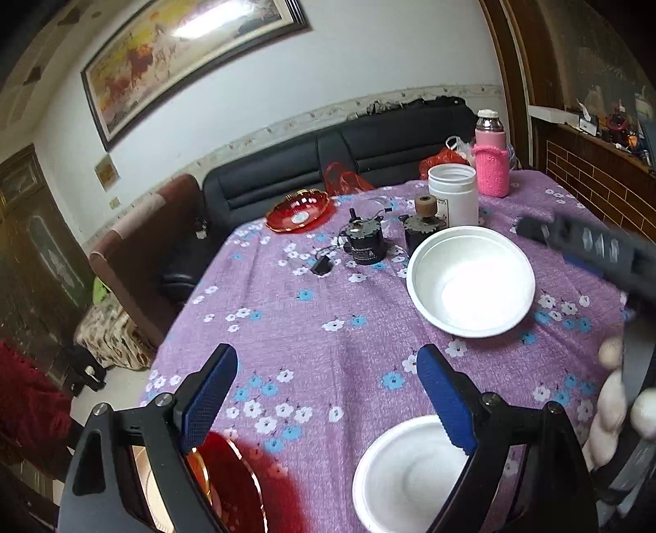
Q1. between the surface at (401,307) and the surface at (290,434) which is further from camera
A1. The surface at (401,307).

Q2. Can you see a small white foam bowl?
A2. Yep.

Q3. How far away does the surface at (251,366) sit from the point where this was shot?
A3. Roughly 12.2 inches.

